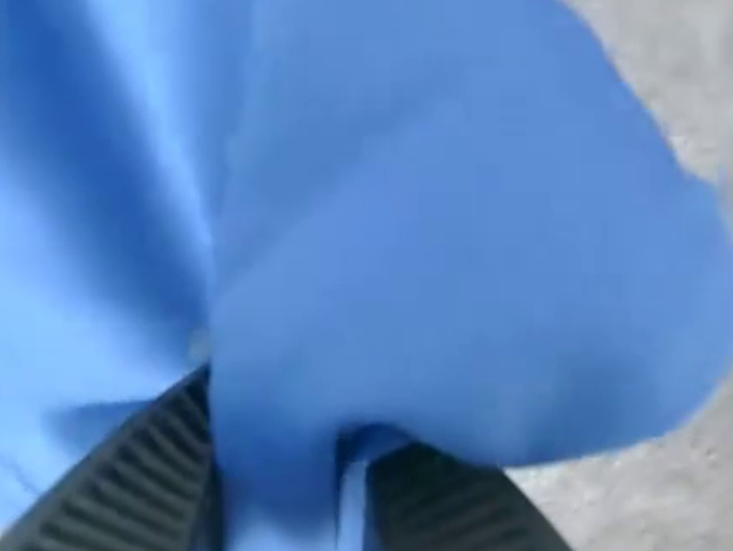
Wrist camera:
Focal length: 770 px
Operator: I'm trying to figure out how much farther back pixel (224, 463) is than pixel (69, 497). Any idea?
Robot: 2.4 cm
Operator: How distant is pixel (621, 21) from pixel (571, 12)?
Robot: 1.6 cm
Operator: Tell which is farther away: pixel (138, 464) or pixel (621, 21).
Robot: pixel (621, 21)
Operator: What's the straight distance from pixel (679, 451) over to pixel (109, 538)?
Robot: 17.4 cm
